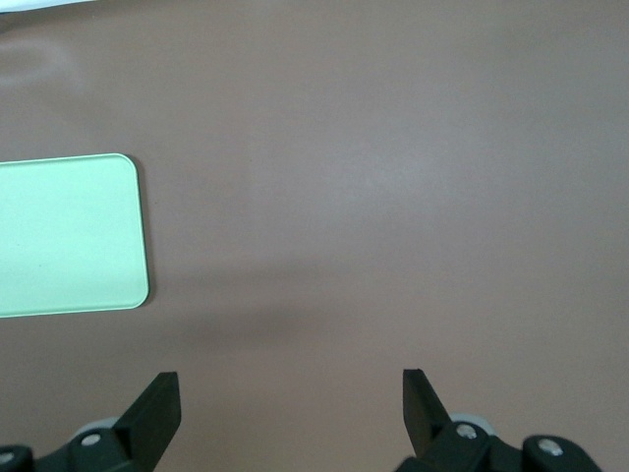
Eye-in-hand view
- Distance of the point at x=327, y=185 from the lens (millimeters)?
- 641 mm
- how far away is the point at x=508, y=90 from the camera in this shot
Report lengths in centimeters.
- 62.4 cm
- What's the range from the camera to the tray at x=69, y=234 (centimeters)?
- 65.1 cm
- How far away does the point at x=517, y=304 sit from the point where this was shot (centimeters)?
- 64.6 cm
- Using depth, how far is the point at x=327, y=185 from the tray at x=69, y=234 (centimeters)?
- 45.3 cm
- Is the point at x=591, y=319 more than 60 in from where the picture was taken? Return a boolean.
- False
